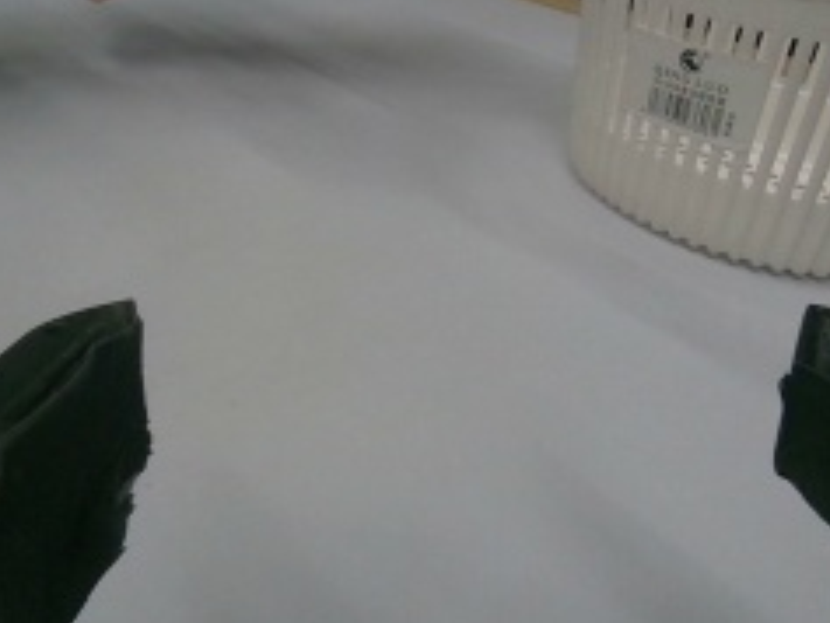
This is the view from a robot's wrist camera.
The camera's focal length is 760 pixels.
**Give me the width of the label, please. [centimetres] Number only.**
2.6

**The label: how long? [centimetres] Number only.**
4.7

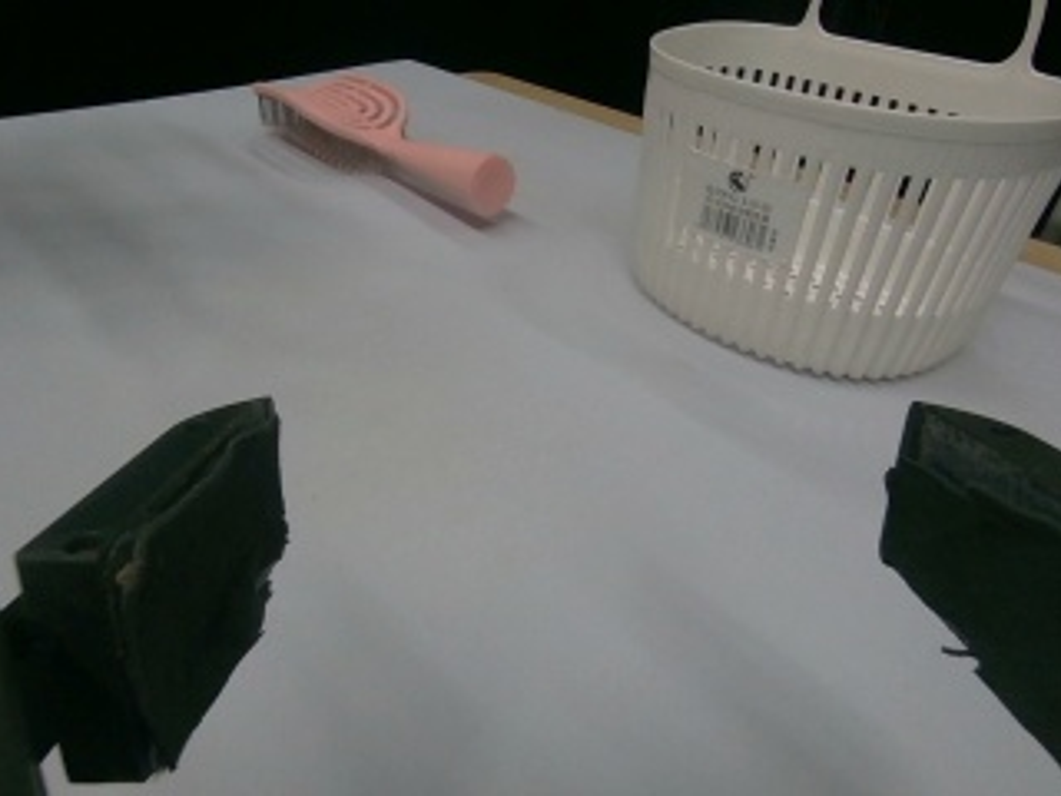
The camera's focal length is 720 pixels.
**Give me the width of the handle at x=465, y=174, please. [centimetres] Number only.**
2.8

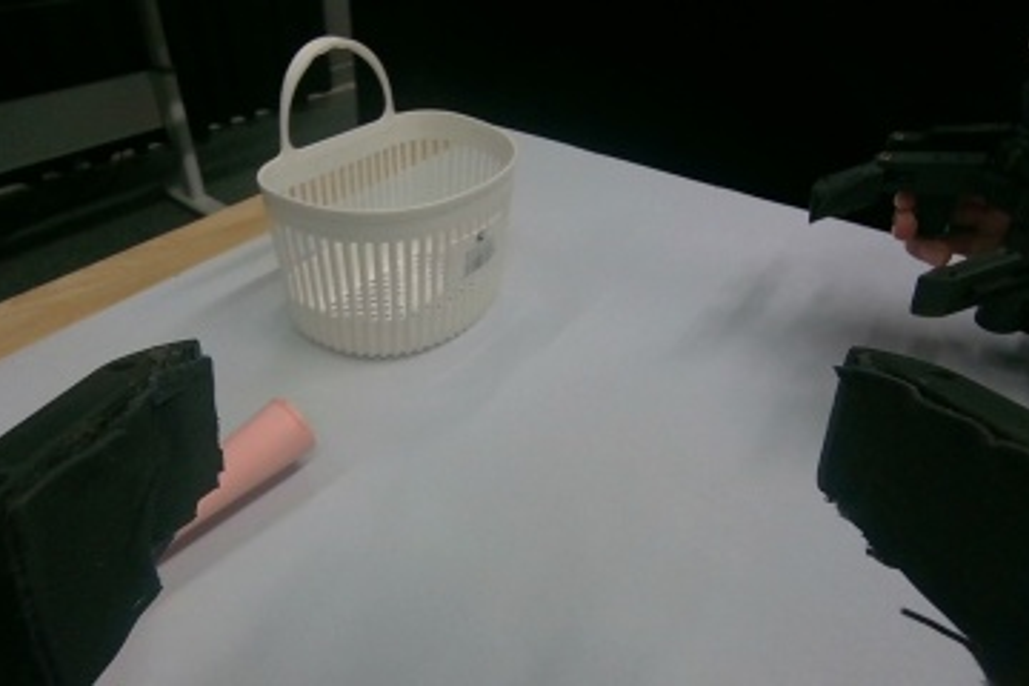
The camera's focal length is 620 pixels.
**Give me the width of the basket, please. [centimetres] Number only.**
14.4

